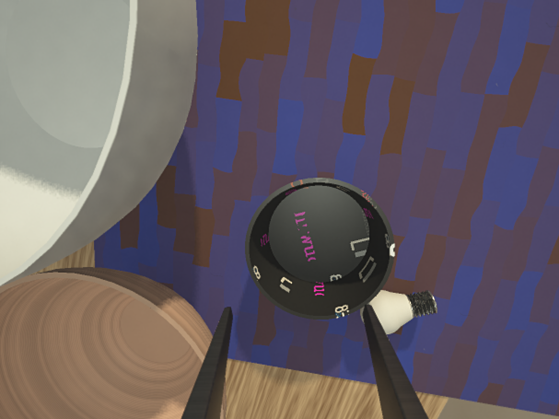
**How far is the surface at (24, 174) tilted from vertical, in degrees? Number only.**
45

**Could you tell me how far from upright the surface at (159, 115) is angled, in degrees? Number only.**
5

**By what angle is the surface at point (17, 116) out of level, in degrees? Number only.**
36

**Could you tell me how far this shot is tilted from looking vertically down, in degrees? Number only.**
13

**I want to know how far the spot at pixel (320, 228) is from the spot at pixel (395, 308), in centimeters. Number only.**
7

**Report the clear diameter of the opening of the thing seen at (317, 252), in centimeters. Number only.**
9

